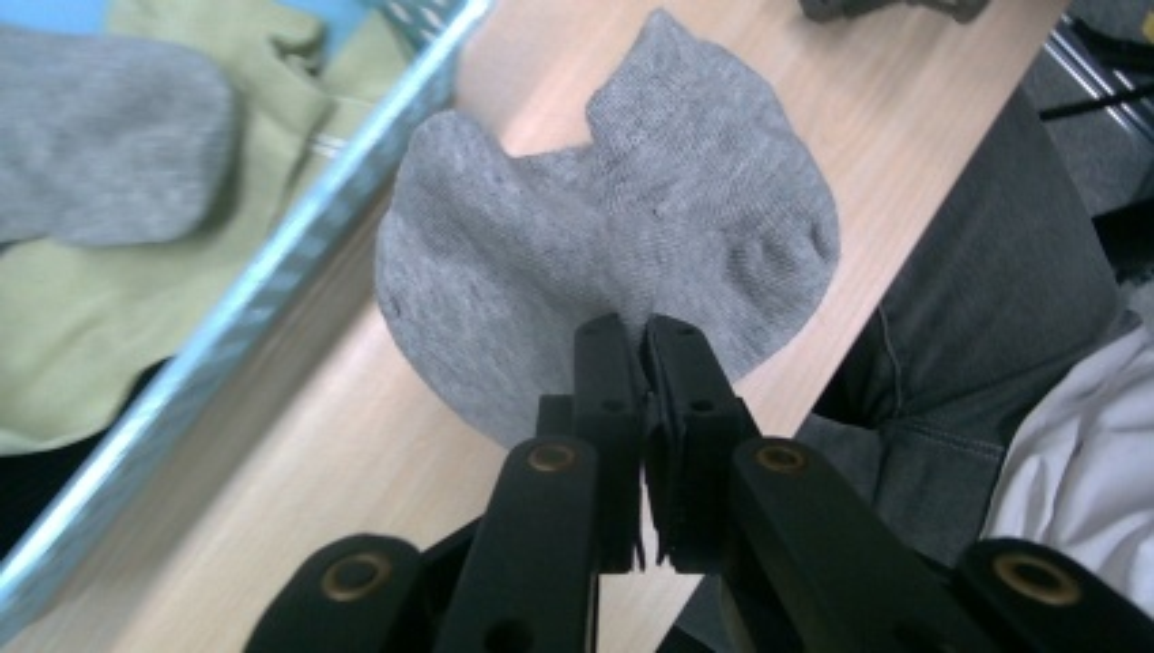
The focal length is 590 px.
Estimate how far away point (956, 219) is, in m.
0.405
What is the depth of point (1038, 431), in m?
0.388
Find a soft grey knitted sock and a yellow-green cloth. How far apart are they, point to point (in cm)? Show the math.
Soft grey knitted sock: pixel (118, 115), depth ≈ 20.3 cm
Yellow-green cloth: pixel (102, 306), depth ≈ 21.1 cm
Offset across the image ≈ 6.7 cm
Depth offset = 21.1 - 20.3 = 0.8 cm
Distance = √(offset across the image² + depth offset²) = √(6.7² + 0.8²) = 6.7 cm
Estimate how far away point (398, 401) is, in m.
0.247
